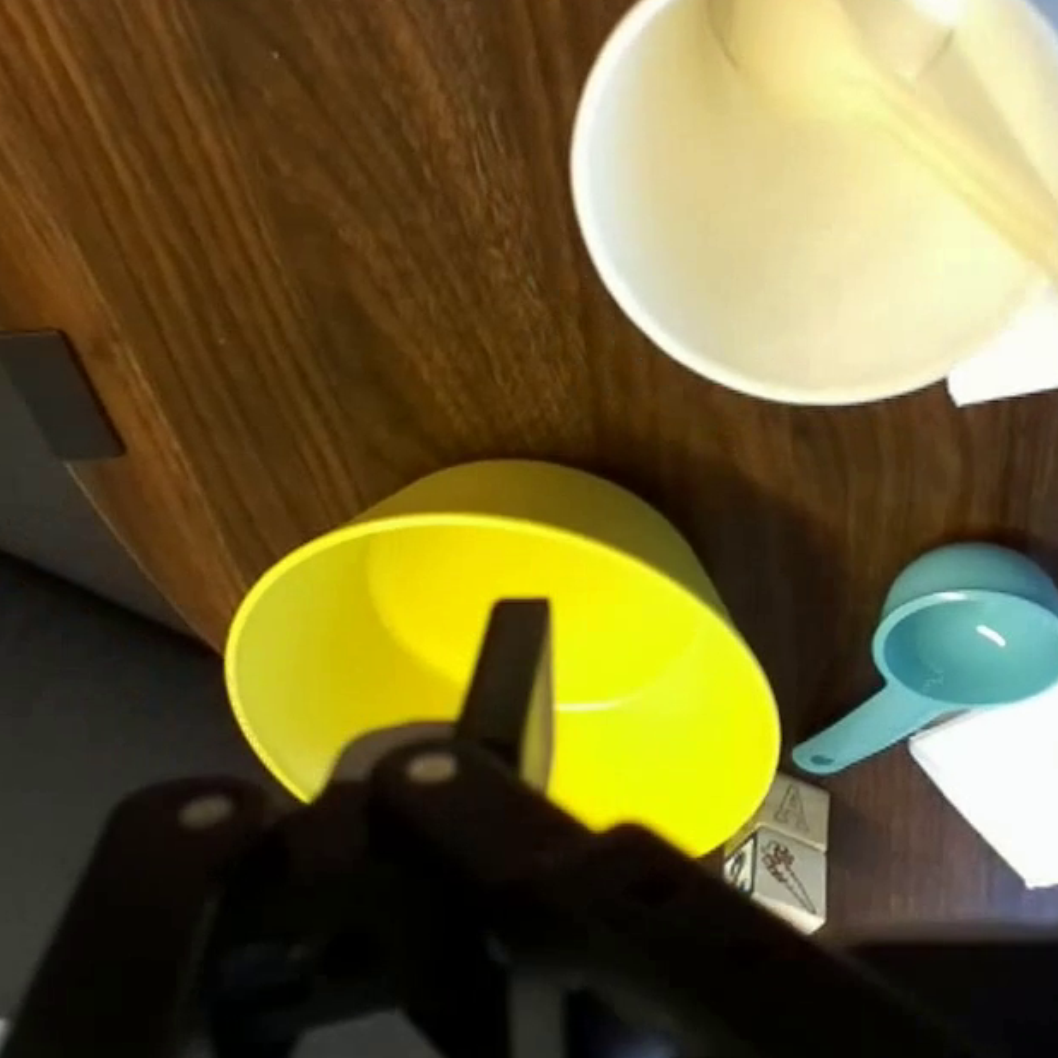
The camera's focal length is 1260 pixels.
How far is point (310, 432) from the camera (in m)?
0.416
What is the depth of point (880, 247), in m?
0.259
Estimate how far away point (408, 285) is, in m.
0.375
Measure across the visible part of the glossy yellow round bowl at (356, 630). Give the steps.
Real span ~ 15.9 cm
Edge pixels: (243, 605), (763, 679)
Span in pixels = sqrt((763 - 243)**2 + (679 - 605)**2) = 525 px
